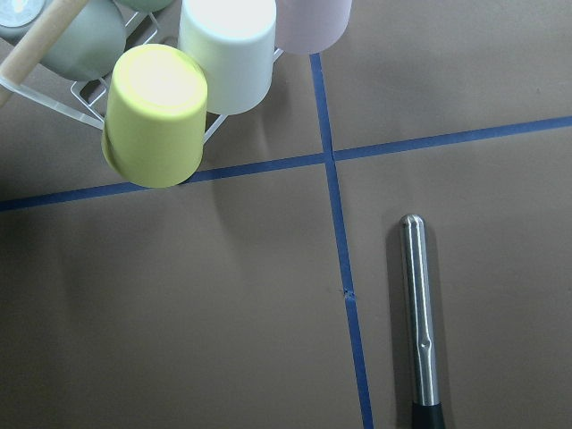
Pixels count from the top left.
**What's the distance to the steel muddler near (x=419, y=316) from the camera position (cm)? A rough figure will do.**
38 centimetres

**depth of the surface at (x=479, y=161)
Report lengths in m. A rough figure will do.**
0.39 metres

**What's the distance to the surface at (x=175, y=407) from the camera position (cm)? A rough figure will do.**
40 centimetres

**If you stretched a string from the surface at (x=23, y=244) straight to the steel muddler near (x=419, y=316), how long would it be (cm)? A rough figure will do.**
39 centimetres

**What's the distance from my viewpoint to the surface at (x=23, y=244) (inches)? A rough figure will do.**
16 inches

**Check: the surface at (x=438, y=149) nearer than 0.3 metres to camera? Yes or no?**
No

